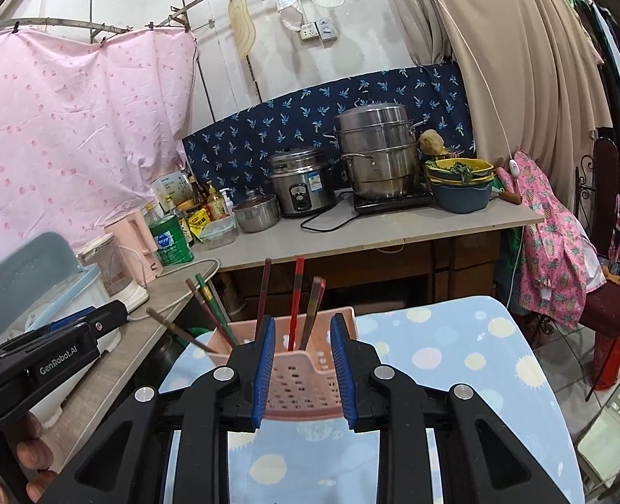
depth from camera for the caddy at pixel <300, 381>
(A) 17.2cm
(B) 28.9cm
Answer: (B) 28.9cm
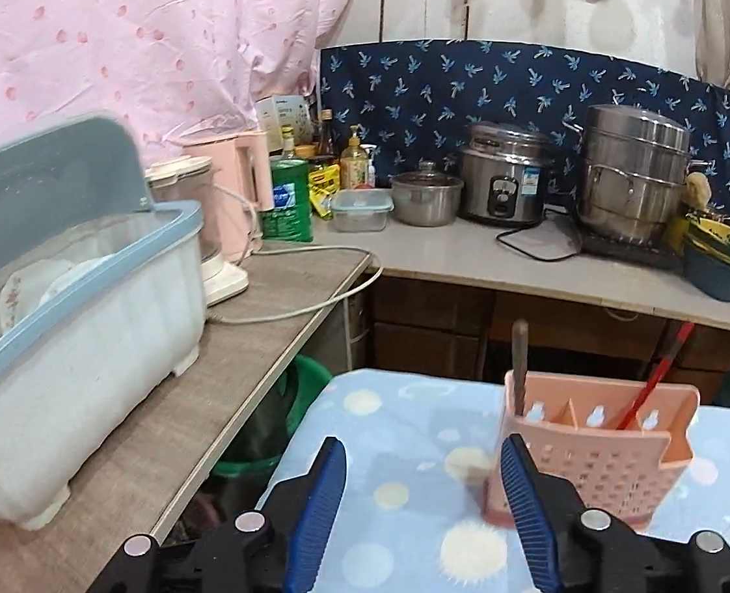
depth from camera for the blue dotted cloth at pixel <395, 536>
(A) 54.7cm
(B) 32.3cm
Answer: (B) 32.3cm
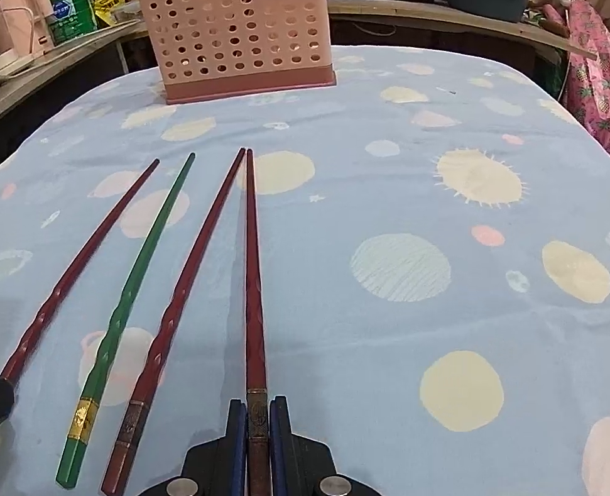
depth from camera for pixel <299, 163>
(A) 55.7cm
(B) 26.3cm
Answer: (B) 26.3cm
